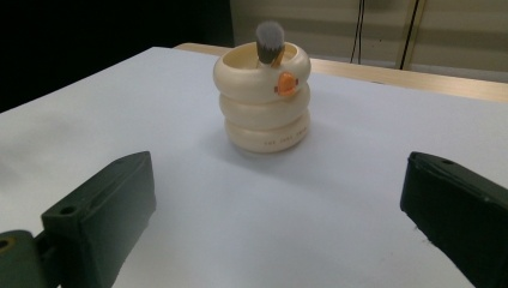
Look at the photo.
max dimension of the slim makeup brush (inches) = 1.4
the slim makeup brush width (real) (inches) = 0.8
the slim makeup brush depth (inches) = 8.2
